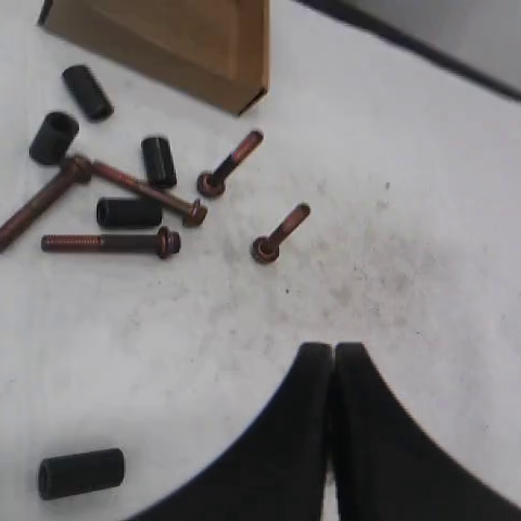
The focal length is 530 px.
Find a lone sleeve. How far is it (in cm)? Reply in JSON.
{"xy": [80, 472], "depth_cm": 24.0}
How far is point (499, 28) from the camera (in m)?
1.003
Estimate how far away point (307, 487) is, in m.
0.065
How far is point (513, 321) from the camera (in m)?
0.560
